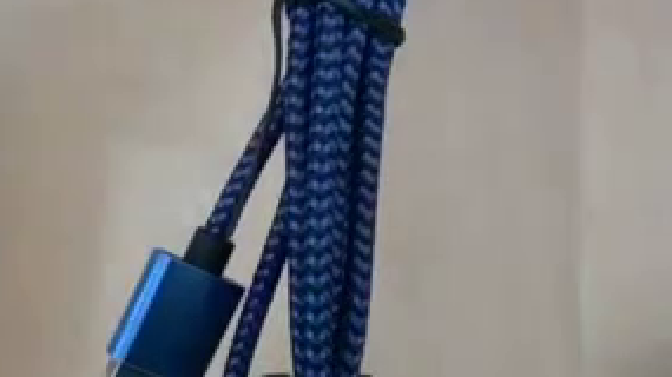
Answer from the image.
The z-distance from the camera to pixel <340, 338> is 0.095 m.
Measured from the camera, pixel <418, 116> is 0.236 m away.
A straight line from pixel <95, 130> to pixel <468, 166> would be 0.112 m long.
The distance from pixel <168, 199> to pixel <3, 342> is 0.065 m.
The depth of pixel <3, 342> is 0.211 m.
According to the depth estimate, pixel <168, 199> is 0.225 m from the camera.
